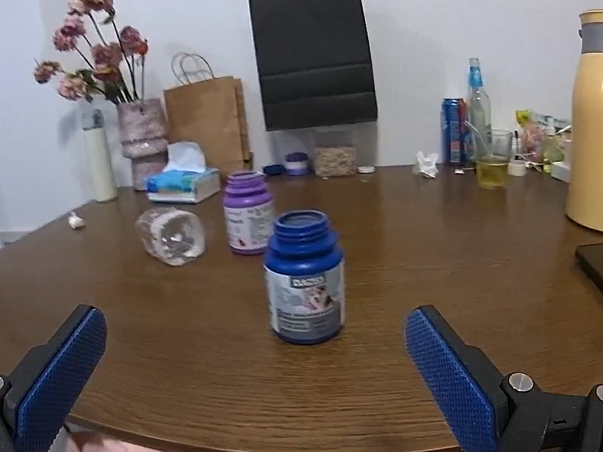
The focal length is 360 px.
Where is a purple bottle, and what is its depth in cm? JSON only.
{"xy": [247, 200], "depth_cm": 44.3}
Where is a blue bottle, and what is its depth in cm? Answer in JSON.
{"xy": [306, 256], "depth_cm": 25.9}
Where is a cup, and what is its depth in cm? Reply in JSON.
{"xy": [494, 145], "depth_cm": 60.2}
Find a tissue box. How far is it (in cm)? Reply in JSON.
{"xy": [185, 187], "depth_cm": 73.4}
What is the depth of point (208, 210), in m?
0.689
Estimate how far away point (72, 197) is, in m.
1.138
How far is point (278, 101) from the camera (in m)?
0.786
